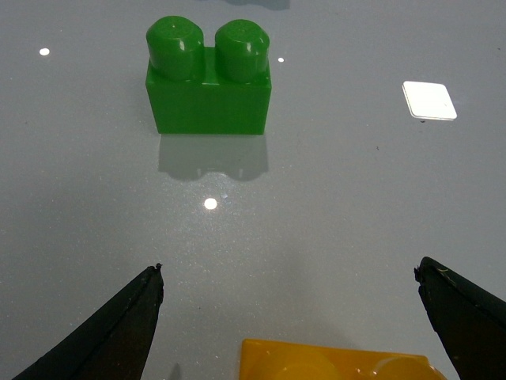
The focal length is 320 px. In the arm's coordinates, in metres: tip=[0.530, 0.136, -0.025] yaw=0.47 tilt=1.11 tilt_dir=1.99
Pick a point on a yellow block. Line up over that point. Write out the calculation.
Yellow block: at (340, 362)
Where the gripper would land: (257, 304)
Gap right in the image ~ 0.018 m
Gap up in the image ~ -0.028 m
Image right, in the arm's axes = (cos(yaw), sin(yaw)) = (cos(0.47), sin(0.47)) = (0.892, 0.453)
Image up, in the arm's axes = (-sin(yaw), cos(yaw)) = (-0.453, 0.892)
Move = gap right * image right + gap up * image up = 0.018 * (0.892, 0.453) + (-0.028) * (-0.453, 0.892) = (0.029, -0.017) m
Goal = tip + move = (0.530, 0.136) + (0.029, -0.017) = (0.559, 0.119) m
Length of the move = sqrt(0.029**2 + (-0.017)**2) = 0.034 m
Lined up before the move (within 0.02 m)? 0.034 >= 0.02, so no
